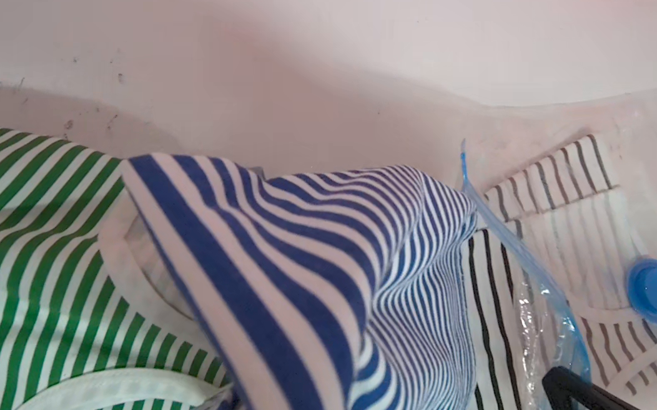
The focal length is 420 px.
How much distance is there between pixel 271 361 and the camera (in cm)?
7.8

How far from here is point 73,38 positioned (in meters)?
0.252

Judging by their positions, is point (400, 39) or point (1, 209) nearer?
point (1, 209)

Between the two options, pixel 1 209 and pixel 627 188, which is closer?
pixel 1 209

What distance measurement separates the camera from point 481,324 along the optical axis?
34.6cm

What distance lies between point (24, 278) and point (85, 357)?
0.152 ft

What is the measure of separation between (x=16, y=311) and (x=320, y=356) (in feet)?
0.599

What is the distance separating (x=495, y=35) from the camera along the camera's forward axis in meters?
0.397

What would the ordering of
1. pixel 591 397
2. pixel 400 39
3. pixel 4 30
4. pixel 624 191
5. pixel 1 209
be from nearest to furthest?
1. pixel 1 209
2. pixel 4 30
3. pixel 591 397
4. pixel 400 39
5. pixel 624 191

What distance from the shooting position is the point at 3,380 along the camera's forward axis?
19.5 centimetres

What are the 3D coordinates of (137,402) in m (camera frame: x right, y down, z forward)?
(-0.099, 0.093, 0.220)

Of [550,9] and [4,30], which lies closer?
[4,30]

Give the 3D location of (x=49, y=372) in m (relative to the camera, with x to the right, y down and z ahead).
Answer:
(-0.135, 0.074, 0.201)

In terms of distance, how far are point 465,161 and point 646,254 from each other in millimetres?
219

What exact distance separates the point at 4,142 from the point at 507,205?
14.59 inches

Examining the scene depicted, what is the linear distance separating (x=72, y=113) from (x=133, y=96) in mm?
38

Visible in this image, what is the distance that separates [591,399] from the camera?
287 mm

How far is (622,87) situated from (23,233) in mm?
546

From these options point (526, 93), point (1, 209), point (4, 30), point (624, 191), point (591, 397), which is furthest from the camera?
point (624, 191)

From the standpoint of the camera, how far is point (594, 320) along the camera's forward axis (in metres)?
0.404

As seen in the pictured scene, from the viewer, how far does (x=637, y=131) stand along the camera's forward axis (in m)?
0.459

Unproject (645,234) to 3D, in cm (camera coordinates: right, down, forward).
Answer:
(30.8, 2.3, 44.5)

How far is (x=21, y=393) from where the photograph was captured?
0.198 meters
